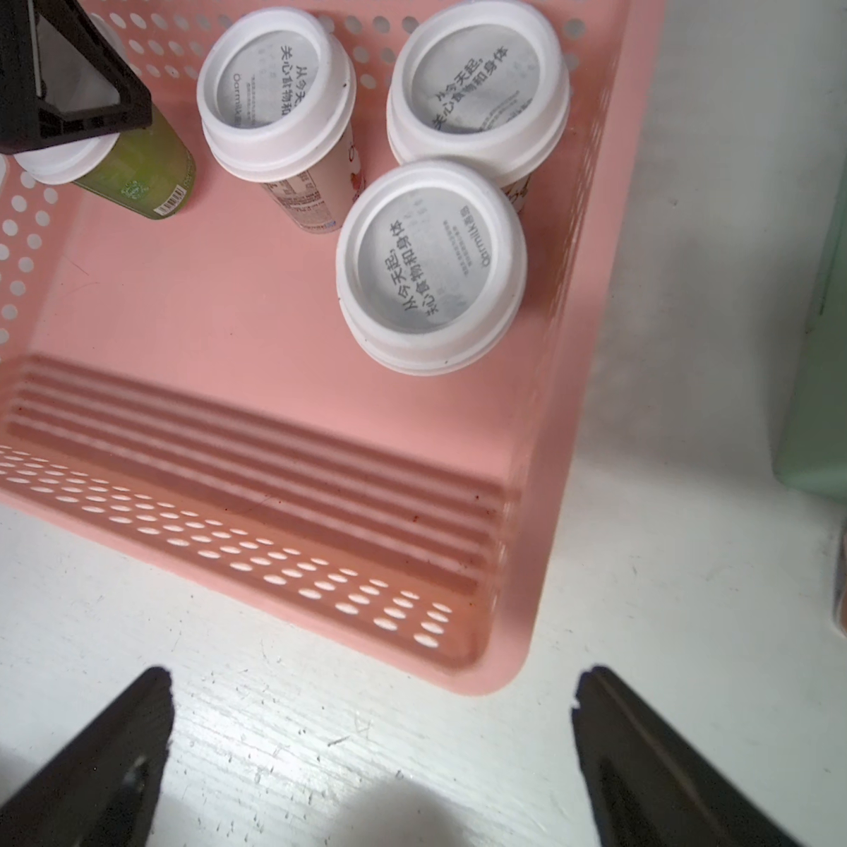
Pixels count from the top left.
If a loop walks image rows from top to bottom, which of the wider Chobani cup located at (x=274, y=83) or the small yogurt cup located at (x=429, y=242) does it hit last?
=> The small yogurt cup
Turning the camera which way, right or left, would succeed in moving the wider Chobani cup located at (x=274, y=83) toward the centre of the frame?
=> Left
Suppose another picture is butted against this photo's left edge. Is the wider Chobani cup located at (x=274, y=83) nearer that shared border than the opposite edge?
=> Yes
